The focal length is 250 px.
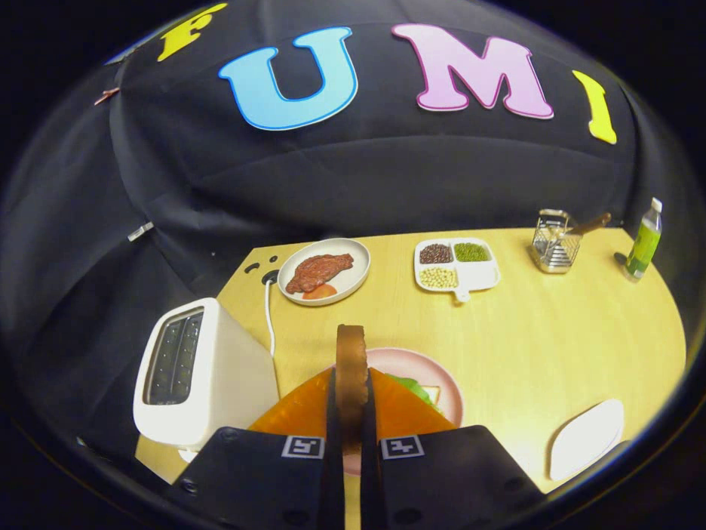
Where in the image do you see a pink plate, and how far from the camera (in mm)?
(442, 379), 264 mm

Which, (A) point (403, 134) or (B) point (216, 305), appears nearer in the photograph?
(B) point (216, 305)

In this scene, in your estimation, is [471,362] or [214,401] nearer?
[214,401]

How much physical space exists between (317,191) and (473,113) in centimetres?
43.1

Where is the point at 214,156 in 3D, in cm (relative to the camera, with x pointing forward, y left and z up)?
(54.7, 38.2, 34.9)

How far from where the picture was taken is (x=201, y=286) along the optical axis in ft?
2.789

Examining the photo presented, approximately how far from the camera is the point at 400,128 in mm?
447

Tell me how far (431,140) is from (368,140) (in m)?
0.136

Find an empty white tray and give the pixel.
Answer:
(586, 437)

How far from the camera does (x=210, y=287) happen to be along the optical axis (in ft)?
2.847

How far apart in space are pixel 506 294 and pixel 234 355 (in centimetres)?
41.9

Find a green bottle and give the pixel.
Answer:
[643,241]

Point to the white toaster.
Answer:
(201,371)

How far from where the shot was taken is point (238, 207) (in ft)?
2.193

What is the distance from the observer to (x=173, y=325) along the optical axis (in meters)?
0.247

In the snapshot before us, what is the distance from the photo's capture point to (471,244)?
0.474 metres

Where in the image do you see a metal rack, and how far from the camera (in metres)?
[556, 241], 0.349 metres

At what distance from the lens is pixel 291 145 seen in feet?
1.677

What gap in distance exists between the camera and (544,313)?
0.994ft

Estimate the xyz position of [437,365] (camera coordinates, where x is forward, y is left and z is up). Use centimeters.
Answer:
(27.1, -10.6, -14.3)

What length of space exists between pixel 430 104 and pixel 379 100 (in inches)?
4.20

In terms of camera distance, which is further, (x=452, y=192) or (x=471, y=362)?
(x=452, y=192)
